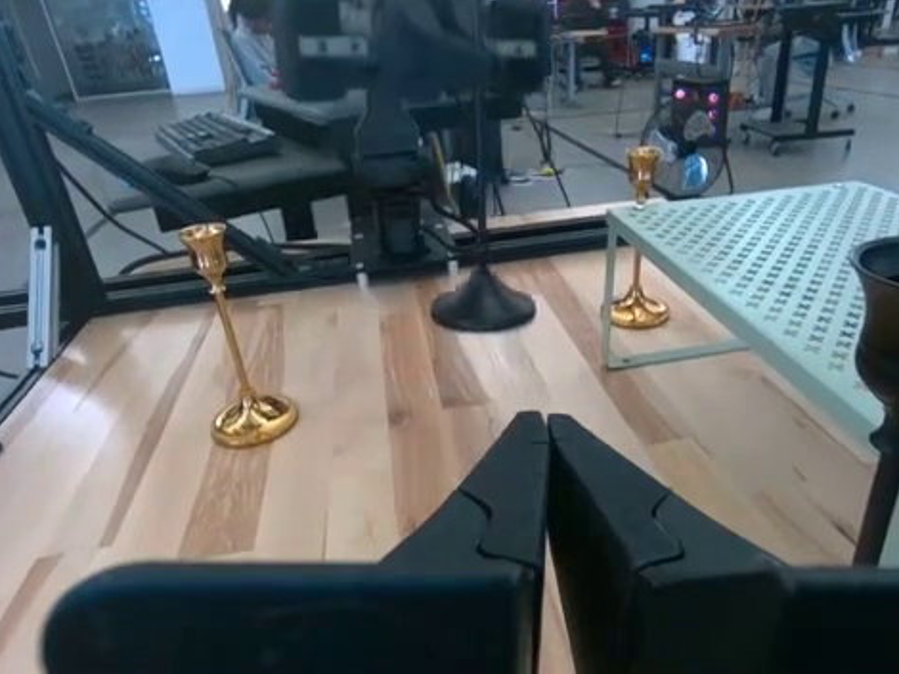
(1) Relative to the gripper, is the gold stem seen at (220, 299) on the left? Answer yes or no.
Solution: yes
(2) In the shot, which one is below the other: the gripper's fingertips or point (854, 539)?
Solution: point (854, 539)
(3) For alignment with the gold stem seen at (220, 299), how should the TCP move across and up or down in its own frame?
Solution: left 20.1 cm; down 7.8 cm
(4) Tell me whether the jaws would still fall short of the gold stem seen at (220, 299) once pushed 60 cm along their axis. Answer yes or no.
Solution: no
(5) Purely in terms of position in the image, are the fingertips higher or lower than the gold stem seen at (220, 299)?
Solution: lower
